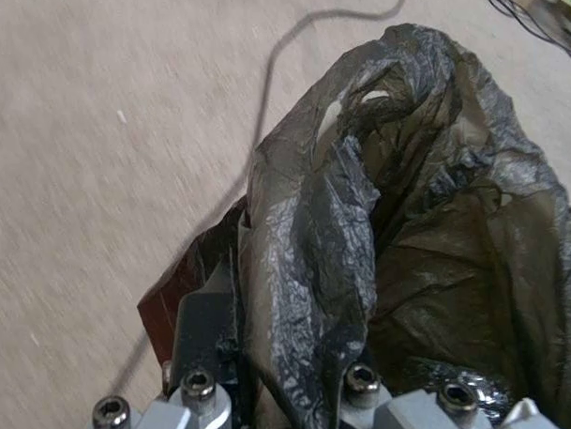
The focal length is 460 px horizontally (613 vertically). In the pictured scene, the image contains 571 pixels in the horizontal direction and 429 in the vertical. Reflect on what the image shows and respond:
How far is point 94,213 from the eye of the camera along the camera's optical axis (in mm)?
538

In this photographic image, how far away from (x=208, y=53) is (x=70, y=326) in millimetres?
485

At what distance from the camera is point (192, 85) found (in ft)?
2.49

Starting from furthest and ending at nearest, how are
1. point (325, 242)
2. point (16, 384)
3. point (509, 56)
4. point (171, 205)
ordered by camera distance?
1. point (509, 56)
2. point (171, 205)
3. point (16, 384)
4. point (325, 242)

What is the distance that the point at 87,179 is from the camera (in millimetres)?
560

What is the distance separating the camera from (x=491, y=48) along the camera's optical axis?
1.48 m

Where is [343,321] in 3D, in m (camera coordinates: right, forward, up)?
(0.014, 0.117, -0.020)

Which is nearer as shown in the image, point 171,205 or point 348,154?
point 348,154

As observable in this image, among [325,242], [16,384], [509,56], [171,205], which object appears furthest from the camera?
[509,56]

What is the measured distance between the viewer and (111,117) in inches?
24.98

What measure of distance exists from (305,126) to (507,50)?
157.8 centimetres

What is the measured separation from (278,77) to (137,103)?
30.6 centimetres

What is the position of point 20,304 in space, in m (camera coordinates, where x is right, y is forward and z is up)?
(-0.279, 0.445, -0.071)

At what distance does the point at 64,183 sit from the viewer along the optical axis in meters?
0.54

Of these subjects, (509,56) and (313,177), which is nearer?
(313,177)

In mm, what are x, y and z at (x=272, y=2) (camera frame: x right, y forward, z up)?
(-32, 1028, 347)

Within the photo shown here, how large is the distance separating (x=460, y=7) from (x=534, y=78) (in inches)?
10.78

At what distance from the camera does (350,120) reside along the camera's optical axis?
0.501 feet

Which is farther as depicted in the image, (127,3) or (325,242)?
(127,3)

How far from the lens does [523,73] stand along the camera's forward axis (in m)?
1.48

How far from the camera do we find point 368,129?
163mm

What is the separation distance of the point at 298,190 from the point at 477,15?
1.64m

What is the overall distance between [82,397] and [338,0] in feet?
3.22
